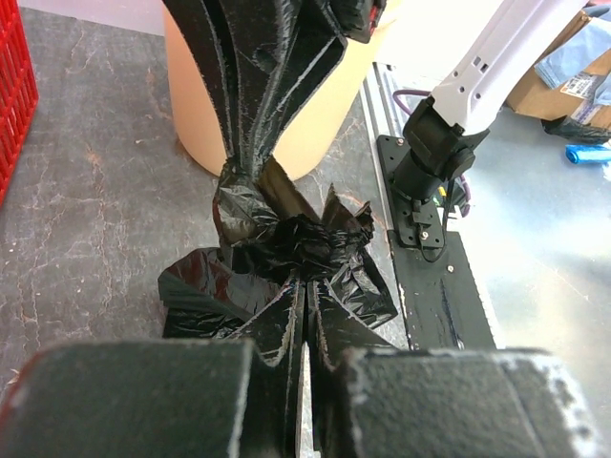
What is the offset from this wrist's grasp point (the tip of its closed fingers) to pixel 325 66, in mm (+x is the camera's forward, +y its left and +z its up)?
(21, -8, 94)

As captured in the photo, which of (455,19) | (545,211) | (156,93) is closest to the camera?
(156,93)

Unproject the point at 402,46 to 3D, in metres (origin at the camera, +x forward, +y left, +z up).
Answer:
(0.701, -0.172, 0.347)

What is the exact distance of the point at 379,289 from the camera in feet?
0.525

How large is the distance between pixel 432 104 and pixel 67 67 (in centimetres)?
48.2

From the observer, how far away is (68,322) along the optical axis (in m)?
0.339

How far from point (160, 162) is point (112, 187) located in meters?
0.065

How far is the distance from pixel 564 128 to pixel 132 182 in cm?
77.8

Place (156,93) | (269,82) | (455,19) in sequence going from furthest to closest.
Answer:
1. (455,19)
2. (156,93)
3. (269,82)

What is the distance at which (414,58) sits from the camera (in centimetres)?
72.5

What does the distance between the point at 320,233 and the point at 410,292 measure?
14.27 inches

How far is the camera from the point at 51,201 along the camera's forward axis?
395 mm

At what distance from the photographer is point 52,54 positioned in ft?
1.659

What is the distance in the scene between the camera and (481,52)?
1.176 ft

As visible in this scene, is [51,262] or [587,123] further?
[587,123]

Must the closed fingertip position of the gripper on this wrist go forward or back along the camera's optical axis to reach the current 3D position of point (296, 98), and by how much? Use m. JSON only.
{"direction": "forward", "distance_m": 0.027}

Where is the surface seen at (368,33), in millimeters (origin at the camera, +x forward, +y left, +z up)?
(153, -23, 81)

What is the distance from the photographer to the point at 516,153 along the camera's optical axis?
0.675 m

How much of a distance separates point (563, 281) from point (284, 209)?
53.0cm

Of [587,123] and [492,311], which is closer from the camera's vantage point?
[492,311]

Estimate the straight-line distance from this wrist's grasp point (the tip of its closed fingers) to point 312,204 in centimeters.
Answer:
34.4

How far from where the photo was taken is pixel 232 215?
0.507 feet

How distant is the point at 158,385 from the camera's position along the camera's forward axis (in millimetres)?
32

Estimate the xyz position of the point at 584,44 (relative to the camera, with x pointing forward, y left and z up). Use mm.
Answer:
(619, -457, 310)

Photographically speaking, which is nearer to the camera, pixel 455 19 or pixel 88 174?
pixel 88 174

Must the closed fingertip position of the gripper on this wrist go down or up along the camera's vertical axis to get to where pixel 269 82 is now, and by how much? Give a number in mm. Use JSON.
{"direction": "up", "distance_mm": 71}

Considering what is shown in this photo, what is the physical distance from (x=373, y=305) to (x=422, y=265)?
345mm
